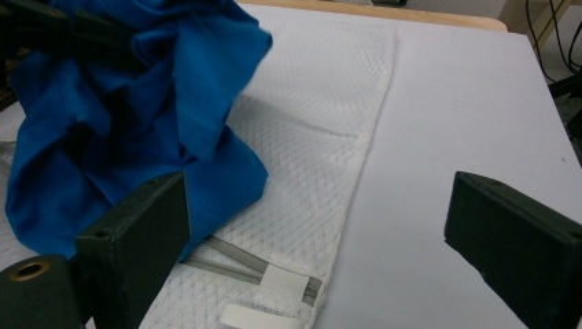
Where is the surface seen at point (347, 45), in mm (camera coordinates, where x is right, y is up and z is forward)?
(64, 131, 330)

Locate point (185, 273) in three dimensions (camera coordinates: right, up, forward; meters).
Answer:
(-0.058, -0.060, 0.164)

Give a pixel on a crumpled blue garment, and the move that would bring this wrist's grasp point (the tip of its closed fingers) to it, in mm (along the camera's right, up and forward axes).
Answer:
[137, 108], offset (-104, 41, 72)

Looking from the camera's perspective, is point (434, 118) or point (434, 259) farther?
point (434, 118)

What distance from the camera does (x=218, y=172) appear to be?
189 mm

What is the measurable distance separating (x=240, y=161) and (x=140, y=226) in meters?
0.13

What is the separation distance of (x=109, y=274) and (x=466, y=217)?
93mm

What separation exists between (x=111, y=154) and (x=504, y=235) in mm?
219

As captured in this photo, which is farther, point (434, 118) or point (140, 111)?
point (434, 118)

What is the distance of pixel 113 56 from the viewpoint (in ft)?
0.55

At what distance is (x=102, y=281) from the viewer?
0.06 metres

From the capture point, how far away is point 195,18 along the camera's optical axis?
17.3cm

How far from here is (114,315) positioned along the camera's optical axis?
0.207ft

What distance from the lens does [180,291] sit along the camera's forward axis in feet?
0.52

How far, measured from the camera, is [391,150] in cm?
22.4

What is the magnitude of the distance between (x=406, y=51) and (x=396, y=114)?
0.11m

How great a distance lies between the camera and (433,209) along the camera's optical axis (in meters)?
0.19

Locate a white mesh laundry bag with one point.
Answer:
[316,130]

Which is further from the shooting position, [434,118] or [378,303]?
[434,118]
